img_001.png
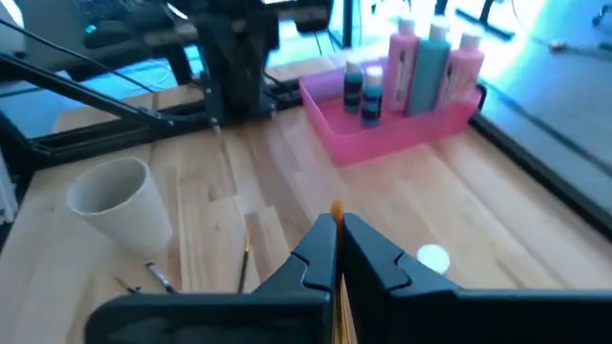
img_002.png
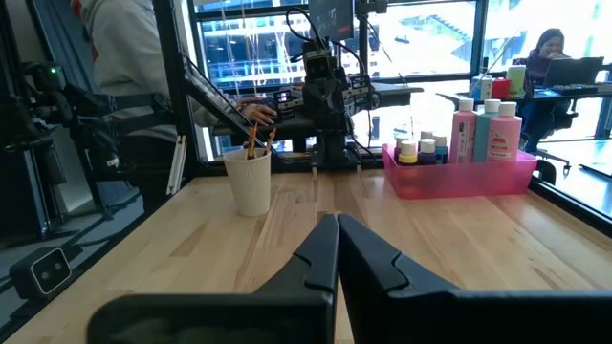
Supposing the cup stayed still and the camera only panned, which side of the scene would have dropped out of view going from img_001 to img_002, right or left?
right
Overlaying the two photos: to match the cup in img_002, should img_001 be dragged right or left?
right
